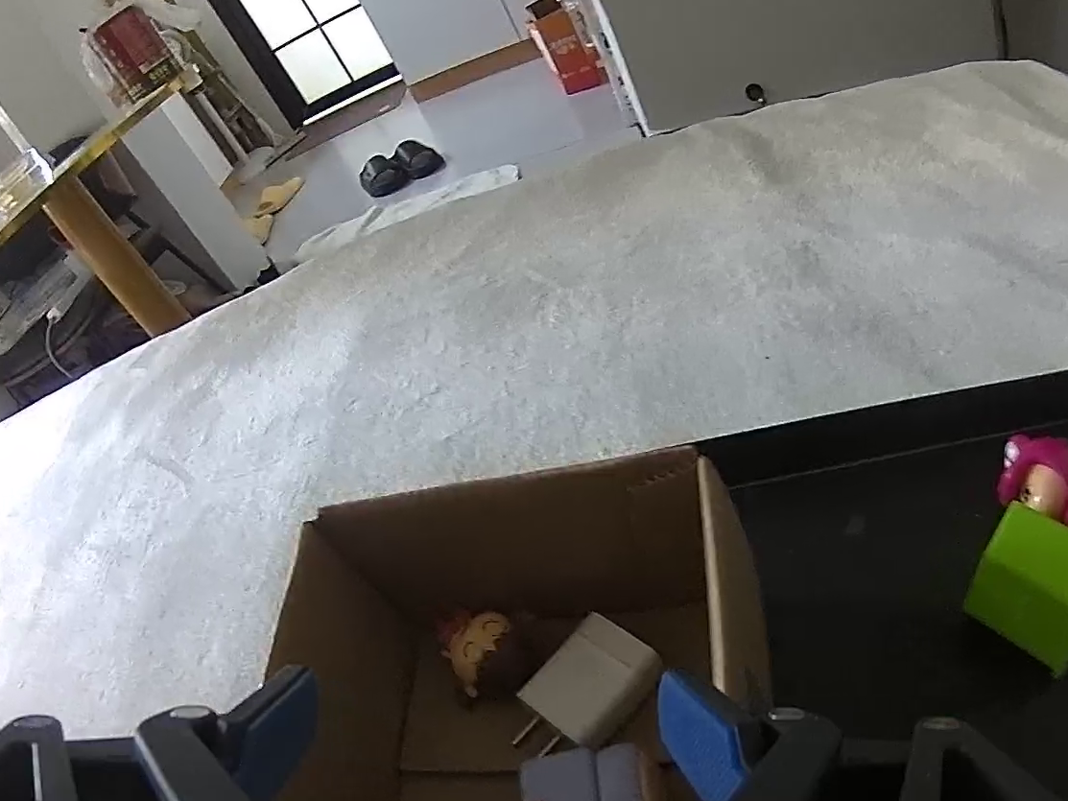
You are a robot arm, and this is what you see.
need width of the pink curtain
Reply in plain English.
The camera can't see the pink curtain from here.
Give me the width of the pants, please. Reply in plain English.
I can't tell, because I don't see any pants.
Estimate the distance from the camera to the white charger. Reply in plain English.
About 26.6 cm.
